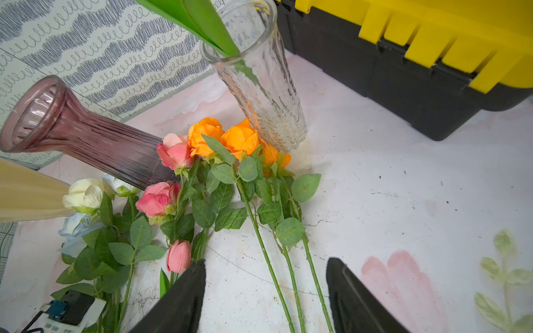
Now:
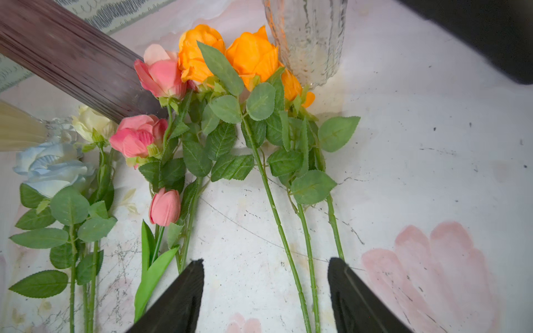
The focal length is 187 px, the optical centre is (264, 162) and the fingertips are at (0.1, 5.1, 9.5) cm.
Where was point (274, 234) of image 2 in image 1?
[266, 273]
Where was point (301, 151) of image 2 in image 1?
[279, 204]
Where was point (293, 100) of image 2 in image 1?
[271, 165]
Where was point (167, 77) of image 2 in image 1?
[180, 154]
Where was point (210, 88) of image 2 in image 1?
[212, 159]
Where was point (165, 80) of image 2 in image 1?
[179, 156]
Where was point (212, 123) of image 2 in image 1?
[214, 184]
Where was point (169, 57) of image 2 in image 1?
[181, 141]
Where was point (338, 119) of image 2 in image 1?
[306, 176]
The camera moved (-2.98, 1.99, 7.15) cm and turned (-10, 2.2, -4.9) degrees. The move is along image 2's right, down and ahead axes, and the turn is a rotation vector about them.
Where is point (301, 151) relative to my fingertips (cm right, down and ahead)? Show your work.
In image 1: (279, 204)
Lens distortion: small
With the camera's turn undone = (279, 204) rotated by (10, -2.2, 4.9) degrees = (269, 171)
Shift in x = 269 - 301 = -32 px
Pixels from centre = 269 - 264 = 5 px
Depth = (focal length * move right - pixels from centre * move ahead) / shift = (187 * (-2.98) - 5 * 7.15) / (-32) = (-557.26 - 35.75) / (-32) = -593.01 / (-32) = 18.5 cm
Right of the camera = (x - centre x) * depth / focal length = (301 - 264) * 18.5 / 187 = 3.7 cm
Down from the camera = (y - centre y) * depth / focal length = (151 - 162) * 18.5 / 187 = -1.1 cm
Offset = (right, down, depth) - fingertips = (3.7, -1.1, 18.5) - (0.1, 5.1, 9.5) = (3.6, -6.2, 9.0) cm
Would the fingertips close on that exact spot? no
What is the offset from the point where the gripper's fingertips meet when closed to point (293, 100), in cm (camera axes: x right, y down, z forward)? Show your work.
In image 1: (271, 165)
Lens distortion: small, but non-square pixels can throw off triangulation
Estimated depth: about 21.0 cm
Right of the camera: about 3.3 cm
Down from the camera: about -6.5 cm
Offset = (right, down, depth) - fingertips = (3.3, -6.5, 21.0) - (0.1, 5.1, 9.5) = (3.2, -11.6, 11.5) cm
Would the fingertips close on that exact spot? no
